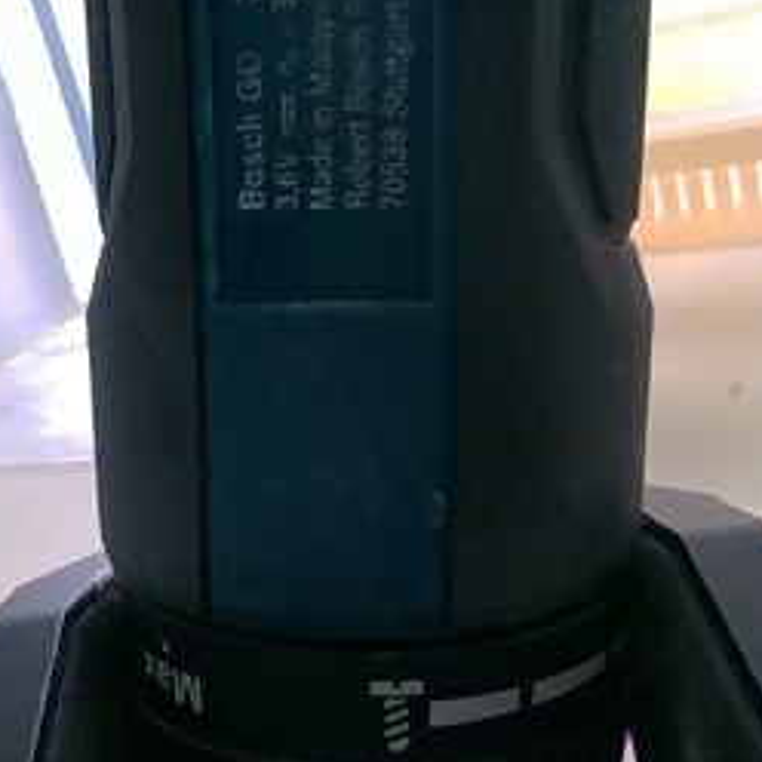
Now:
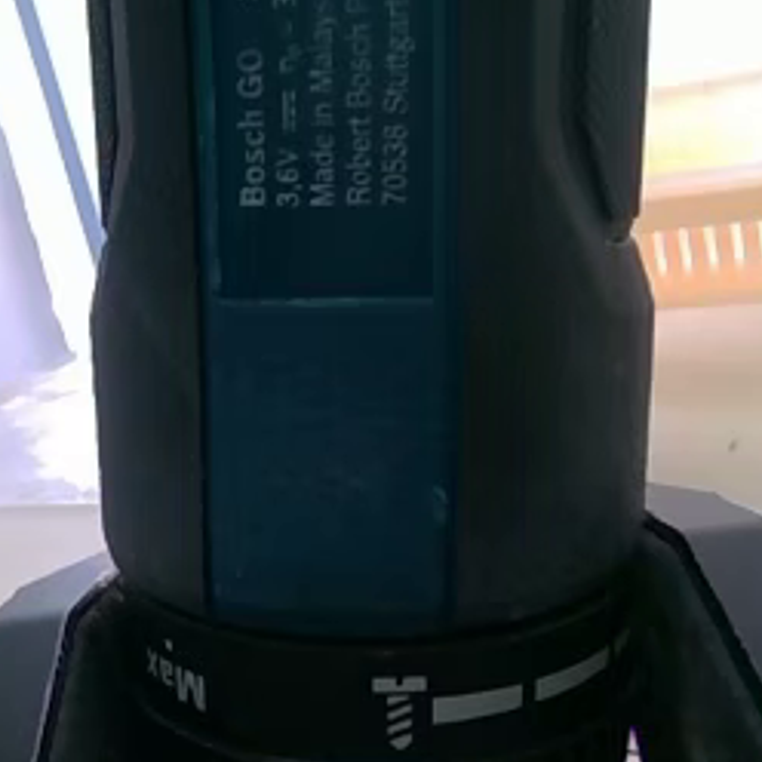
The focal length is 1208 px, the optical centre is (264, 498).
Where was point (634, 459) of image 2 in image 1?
on the gripper
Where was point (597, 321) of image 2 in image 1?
on the gripper
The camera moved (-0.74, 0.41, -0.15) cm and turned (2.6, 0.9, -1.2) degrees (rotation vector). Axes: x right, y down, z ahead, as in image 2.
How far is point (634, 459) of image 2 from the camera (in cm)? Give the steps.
In image 1: it moves with the camera, so can't triangulate
Depth by eye ≈ 7.6 cm
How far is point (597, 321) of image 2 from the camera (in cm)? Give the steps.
In image 1: it moves with the camera, so can't triangulate
Depth by eye ≈ 7.0 cm
